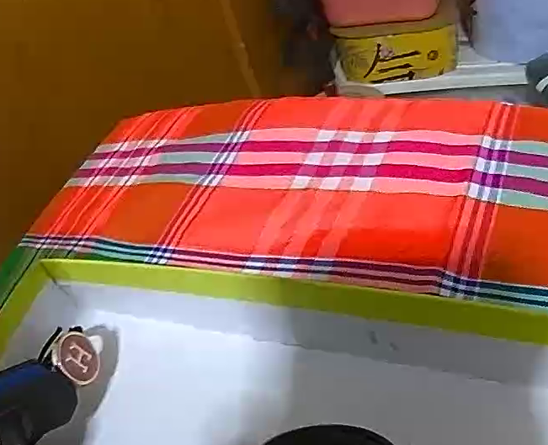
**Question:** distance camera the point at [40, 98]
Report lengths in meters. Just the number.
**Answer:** 0.711

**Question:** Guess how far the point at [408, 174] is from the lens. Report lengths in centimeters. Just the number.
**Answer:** 22.4

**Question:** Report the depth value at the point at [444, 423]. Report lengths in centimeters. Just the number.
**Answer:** 13.6

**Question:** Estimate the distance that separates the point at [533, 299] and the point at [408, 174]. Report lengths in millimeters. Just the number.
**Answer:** 86

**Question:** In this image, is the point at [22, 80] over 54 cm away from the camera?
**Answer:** Yes

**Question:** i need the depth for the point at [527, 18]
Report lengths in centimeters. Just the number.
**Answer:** 74.0

